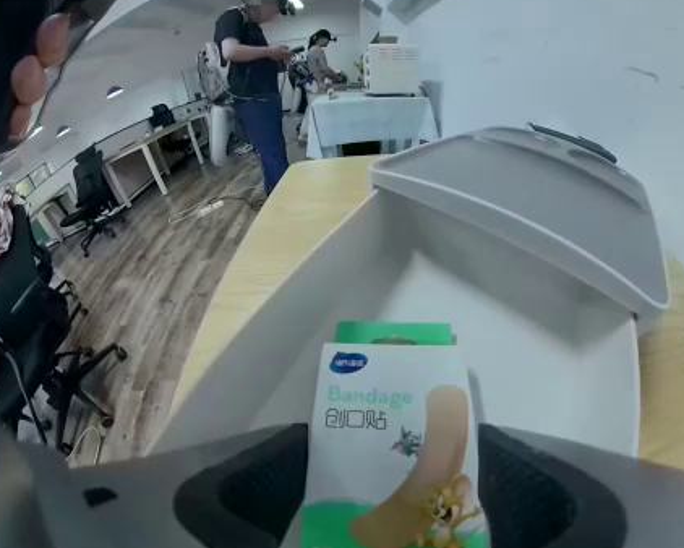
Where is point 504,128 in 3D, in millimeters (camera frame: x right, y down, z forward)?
(188, -186, 241)

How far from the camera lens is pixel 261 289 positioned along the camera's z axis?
8.54 inches

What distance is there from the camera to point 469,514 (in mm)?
54

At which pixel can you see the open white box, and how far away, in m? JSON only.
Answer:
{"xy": [555, 354], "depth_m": 0.112}

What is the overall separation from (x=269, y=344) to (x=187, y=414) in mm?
49

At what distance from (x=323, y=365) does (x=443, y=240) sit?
11.9 cm

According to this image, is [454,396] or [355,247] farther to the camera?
[355,247]

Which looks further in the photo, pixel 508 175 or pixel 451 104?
pixel 451 104

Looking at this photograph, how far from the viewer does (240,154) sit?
341.6cm

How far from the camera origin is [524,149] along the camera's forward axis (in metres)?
0.181

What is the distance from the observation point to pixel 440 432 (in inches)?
3.06

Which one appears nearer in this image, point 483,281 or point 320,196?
point 483,281

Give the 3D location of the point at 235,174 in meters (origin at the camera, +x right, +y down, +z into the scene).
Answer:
(-1.243, -1.160, 2.778)

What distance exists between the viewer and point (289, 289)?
12.2 centimetres

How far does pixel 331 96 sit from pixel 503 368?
5.126 ft

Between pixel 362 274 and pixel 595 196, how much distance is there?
0.184 meters

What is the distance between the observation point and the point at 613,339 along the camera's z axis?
2.80 inches

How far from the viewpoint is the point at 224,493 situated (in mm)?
44
